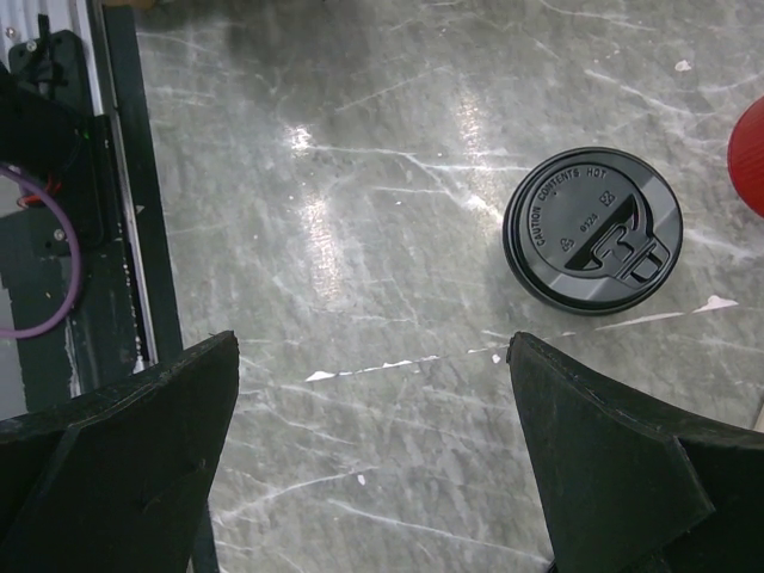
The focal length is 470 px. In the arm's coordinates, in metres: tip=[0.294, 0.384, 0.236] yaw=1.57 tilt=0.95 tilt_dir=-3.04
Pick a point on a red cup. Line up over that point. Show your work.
Red cup: pixel (746, 140)
Spot straight below the gripper: (429, 327)
Gap right in the image: about 0.222 m
Gap up in the image: about 0.129 m
Image right, in the arm's axes = (cos(yaw), sin(yaw)) = (cos(1.57), sin(1.57)) = (0.001, 1.000)
Image up, in the arm's axes = (-sin(yaw), cos(yaw)) = (-1.000, 0.001)
Move = gap right * image right + gap up * image up = 0.222 * (0.001, 1.000) + 0.129 * (-1.000, 0.001) = (-0.129, 0.222) m
Goal = tip + move = (0.294, 0.384) + (-0.129, 0.222) = (0.165, 0.606) m
Distance to move = sqrt((-0.129)^2 + 0.222^2) = 0.257 m
Lined up to begin with (within 0.02 m)? 0.257 >= 0.02, so no
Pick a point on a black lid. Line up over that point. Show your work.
Black lid: pixel (592, 220)
Spot straight below the gripper: (429, 327)
Gap right in the image: about 0.094 m
Gap up in the image: about 0.058 m
Image right, in the arm's axes = (cos(yaw), sin(yaw)) = (cos(1.57), sin(1.57)) = (0.001, 1.000)
Image up, in the arm's axes = (-sin(yaw), cos(yaw)) = (-1.000, 0.001)
Move = gap right * image right + gap up * image up = 0.094 * (0.001, 1.000) + 0.058 * (-1.000, 0.001) = (-0.058, 0.094) m
Goal = tip + move = (0.294, 0.384) + (-0.058, 0.094) = (0.236, 0.478) m
Distance to move = sqrt((-0.058)^2 + 0.094^2) = 0.110 m
Lined up to begin with (within 0.02 m)? 0.110 >= 0.02, so no
